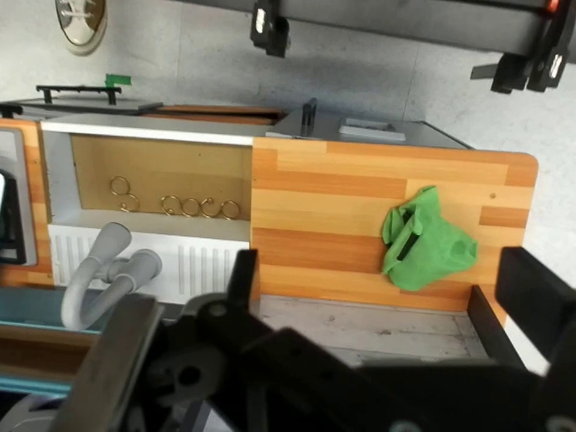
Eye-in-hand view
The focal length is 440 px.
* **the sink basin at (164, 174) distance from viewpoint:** 0.772 m.
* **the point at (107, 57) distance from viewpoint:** 1.265 m.
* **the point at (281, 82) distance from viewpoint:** 1.229 m.
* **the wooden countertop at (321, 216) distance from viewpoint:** 0.659 m.
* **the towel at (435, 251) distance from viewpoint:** 0.633 m.
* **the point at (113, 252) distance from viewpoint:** 0.579 m.
